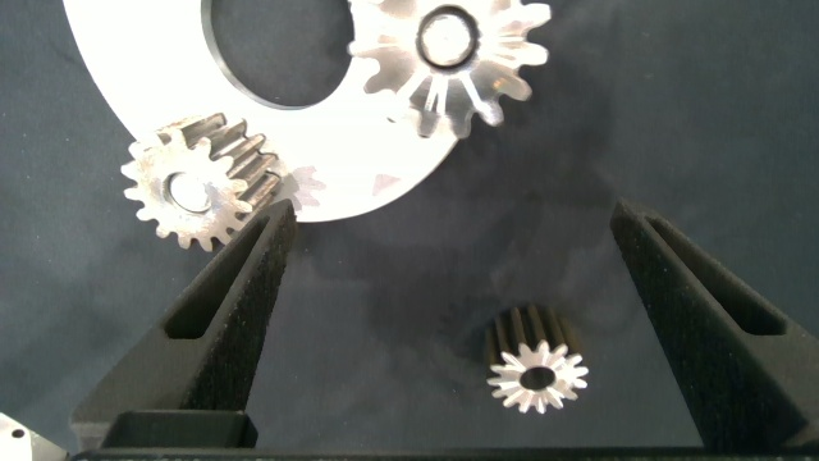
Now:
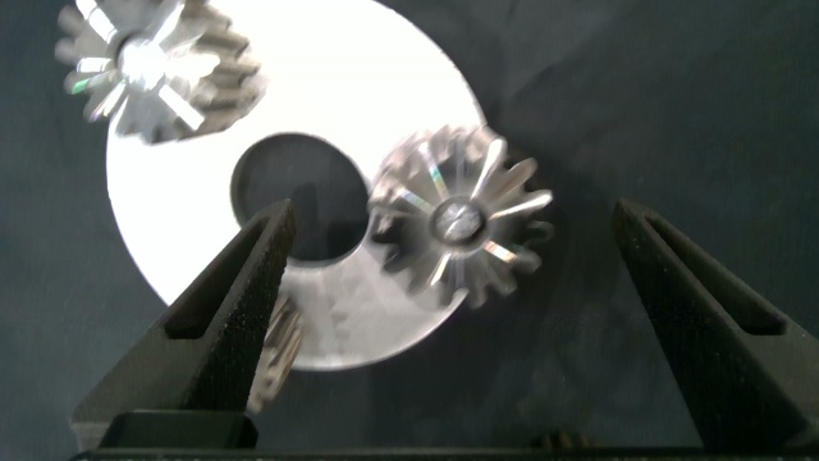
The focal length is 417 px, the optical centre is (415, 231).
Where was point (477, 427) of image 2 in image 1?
[450, 294]
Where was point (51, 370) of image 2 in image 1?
[18, 208]
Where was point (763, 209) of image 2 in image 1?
[769, 78]
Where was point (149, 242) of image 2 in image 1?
[114, 65]
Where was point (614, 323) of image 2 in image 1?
[597, 195]
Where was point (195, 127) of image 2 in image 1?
out of view
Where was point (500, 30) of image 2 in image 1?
out of view
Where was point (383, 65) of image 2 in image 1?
out of view
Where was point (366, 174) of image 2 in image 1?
out of view
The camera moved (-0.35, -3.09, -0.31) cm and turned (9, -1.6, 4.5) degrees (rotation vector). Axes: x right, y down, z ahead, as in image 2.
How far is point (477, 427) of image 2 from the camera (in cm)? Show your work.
In image 1: (450, 294)
Lens distortion: small
Without the rotation = (450, 294) rotated by (-9, 1.6, -4.5) degrees = (471, 360)
Disparity in y = 360 - 427 = -67 px
Pixels from centre = 360 - 231 = 129 px
Depth = (focal length * move down - pixels from centre * move ahead) / disparity = (417 * (-3.09) - 129 * (-0.31)) / (-67) = (-1288.53 - (-39.99)) / (-67) = -1248.54 / (-67) = 18.6 cm
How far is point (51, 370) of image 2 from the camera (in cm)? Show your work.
In image 1: (18, 208)
Lens distortion: small
Without the rotation = (18, 208) rotated by (-9, 1.6, -4.5) degrees = (38, 304)
Disparity in y = 304 - 370 = -66 px
Pixels from centre = 304 - 231 = 73 px
Depth = (focal length * move down - pixels from centre * move ahead) / disparity = (417 * (-3.09) - 73 * (-0.31)) / (-66) = (-1288.53 - (-22.63)) / (-66) = -1265.9 / (-66) = 19.2 cm
